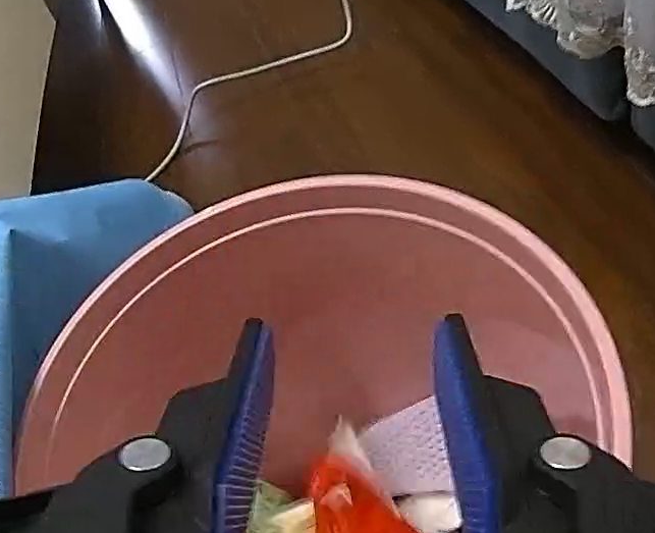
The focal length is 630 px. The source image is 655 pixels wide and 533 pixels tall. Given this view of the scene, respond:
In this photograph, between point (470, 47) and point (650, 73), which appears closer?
point (650, 73)

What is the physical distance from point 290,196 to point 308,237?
2.5cm

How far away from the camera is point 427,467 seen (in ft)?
1.17

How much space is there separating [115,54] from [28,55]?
423mm

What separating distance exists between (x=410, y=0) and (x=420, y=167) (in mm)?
364

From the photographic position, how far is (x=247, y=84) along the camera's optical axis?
2.840 feet

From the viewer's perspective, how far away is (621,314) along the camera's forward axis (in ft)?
1.62

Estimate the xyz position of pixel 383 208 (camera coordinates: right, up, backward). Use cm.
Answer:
(2.6, 2.7, -28.7)

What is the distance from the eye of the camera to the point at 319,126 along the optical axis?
75.7 centimetres

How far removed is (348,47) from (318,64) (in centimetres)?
5.2

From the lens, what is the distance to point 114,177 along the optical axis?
821 millimetres

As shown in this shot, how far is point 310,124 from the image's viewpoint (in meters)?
0.77

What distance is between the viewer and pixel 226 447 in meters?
0.09

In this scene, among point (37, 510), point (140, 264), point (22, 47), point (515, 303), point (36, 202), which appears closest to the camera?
point (37, 510)

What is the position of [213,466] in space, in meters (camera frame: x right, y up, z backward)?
(-0.016, -0.028, -0.082)

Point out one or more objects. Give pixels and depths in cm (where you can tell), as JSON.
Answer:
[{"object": "round pink bin", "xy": [351, 252], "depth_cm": 30.9}, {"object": "white cable", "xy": [269, 66]}]

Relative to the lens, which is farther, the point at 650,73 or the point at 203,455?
the point at 650,73

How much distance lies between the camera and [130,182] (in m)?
0.44
